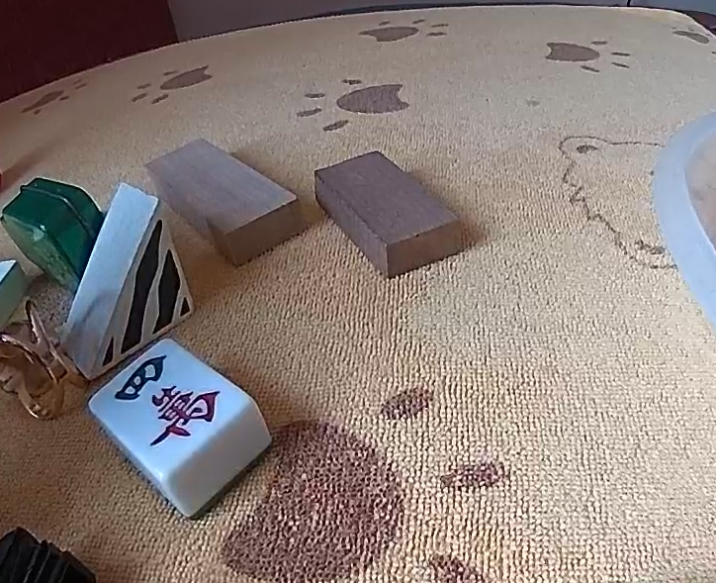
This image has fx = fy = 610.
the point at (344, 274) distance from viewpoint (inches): 7.8
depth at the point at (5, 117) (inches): 19.1
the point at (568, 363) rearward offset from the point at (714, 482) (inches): 1.4
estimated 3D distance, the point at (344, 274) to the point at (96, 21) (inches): 49.2
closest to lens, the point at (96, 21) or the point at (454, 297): point at (454, 297)
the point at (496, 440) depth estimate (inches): 5.5
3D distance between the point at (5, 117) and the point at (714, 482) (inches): 23.1
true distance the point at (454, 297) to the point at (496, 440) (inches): 2.1
